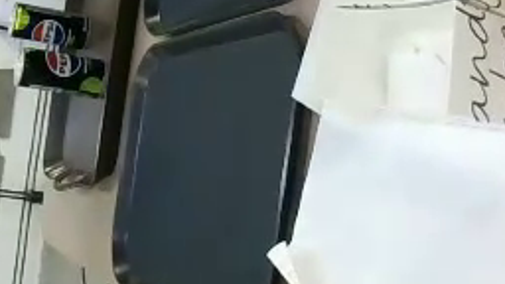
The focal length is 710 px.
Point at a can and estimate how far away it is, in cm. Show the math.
Location: (50, 28)
Endpoints: (11, 21), (87, 37)
Size in the image = √((87 - 11)² + (37 - 21)²) = 78 px
Actual size ≈ 11.4 cm
Distance from the camera = focal length × actual size / size in the image = 710 × 11.4 / 78 = 103.8 cm
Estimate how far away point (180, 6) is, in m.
0.737
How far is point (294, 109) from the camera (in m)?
0.516
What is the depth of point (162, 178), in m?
0.729
